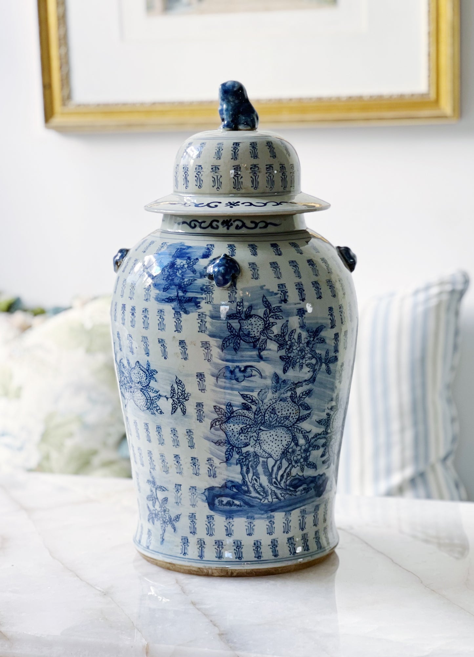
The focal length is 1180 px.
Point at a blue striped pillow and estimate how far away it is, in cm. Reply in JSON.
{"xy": [404, 395], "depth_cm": 174.4}
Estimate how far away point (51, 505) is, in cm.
137.2
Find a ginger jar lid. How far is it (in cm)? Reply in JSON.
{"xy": [237, 167], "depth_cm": 111.4}
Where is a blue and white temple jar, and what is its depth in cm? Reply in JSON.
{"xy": [234, 358], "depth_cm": 108.6}
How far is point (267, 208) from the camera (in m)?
1.10
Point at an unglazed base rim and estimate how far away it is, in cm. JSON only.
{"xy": [237, 571], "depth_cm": 115.4}
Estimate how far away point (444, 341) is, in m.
1.75
